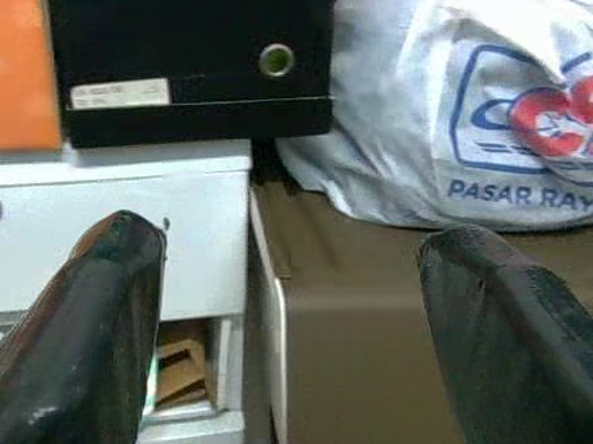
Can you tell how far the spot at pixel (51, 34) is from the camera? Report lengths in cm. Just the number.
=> 37
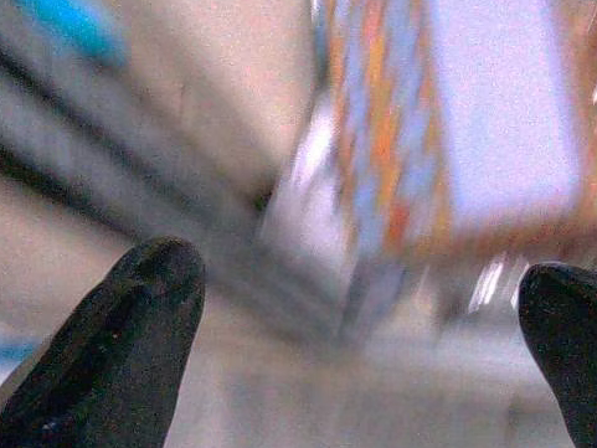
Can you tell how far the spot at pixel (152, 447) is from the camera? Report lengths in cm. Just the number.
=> 8
